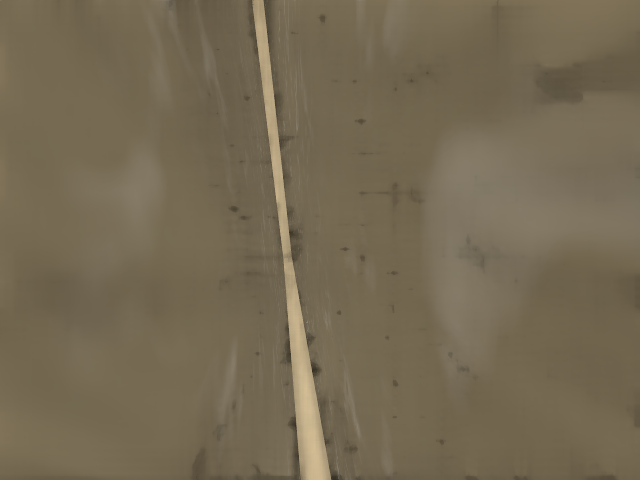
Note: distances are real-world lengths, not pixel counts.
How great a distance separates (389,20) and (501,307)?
0.093 meters

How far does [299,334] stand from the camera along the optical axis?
1039 millimetres

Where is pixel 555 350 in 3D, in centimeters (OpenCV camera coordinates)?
(4.0, 1.9, 4.0)

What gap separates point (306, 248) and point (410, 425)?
400 millimetres

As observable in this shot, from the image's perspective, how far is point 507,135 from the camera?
43 millimetres

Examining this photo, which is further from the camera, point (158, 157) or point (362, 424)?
point (362, 424)

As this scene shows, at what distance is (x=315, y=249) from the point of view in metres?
0.342

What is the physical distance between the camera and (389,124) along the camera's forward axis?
0.086m

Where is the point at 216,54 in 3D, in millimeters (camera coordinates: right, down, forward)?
(-62, -112, 142)

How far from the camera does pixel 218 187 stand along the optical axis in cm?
11.0

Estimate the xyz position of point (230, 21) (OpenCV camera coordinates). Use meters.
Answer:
(-0.088, -0.215, 0.231)

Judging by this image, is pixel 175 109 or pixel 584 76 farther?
pixel 175 109

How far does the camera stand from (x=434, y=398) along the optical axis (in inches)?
3.06

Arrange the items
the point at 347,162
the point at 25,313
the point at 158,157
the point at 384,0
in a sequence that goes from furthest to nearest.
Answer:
the point at 347,162, the point at 384,0, the point at 158,157, the point at 25,313

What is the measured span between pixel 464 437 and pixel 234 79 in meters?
0.272

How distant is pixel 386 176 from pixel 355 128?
4.4 cm

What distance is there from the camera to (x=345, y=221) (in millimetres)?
162

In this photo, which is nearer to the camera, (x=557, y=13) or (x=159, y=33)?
(x=557, y=13)

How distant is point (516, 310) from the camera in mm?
46

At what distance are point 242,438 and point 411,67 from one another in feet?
0.498

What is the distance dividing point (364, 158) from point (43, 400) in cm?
11.7

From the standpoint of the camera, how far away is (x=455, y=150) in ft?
0.184

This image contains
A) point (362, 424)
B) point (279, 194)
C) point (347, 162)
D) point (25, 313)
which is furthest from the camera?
point (279, 194)
